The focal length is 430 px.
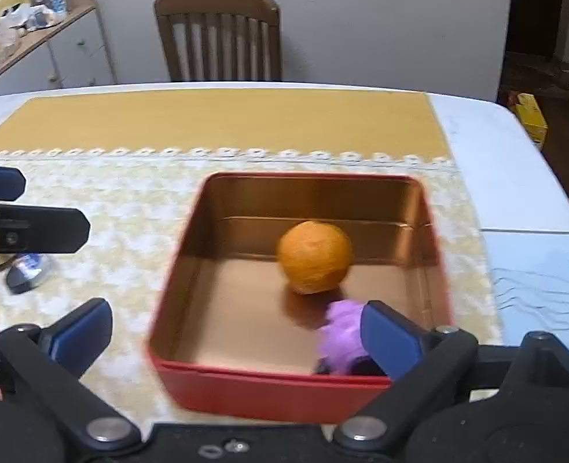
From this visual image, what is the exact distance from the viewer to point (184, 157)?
1.599 ft

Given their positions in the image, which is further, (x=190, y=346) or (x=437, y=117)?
(x=437, y=117)

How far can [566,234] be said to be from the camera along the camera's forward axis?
0.37 m

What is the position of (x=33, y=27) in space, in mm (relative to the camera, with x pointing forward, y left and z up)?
(974, 706, 578)

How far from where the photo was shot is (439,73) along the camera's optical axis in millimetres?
1231

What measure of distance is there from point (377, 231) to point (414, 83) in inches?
41.61

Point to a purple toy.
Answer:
[340,334]

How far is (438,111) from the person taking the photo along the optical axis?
544 millimetres

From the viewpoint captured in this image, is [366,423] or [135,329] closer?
[366,423]

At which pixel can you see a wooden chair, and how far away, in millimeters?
(219, 35), 1168 millimeters

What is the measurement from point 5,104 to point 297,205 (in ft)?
2.11

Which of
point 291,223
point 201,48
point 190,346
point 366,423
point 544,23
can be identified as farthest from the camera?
point 544,23

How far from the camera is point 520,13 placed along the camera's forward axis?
2303 millimetres

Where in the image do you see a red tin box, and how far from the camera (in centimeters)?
(190, 383), 23.9 centimeters

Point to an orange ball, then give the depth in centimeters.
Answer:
(314, 256), 29.8 centimeters

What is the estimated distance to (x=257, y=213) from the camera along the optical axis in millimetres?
386

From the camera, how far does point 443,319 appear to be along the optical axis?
0.853 ft

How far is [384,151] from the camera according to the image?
0.48 meters

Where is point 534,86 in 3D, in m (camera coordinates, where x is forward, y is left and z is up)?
(2.136, -1.502, 0.816)

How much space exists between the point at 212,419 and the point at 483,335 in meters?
0.21

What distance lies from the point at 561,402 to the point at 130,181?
0.47 m
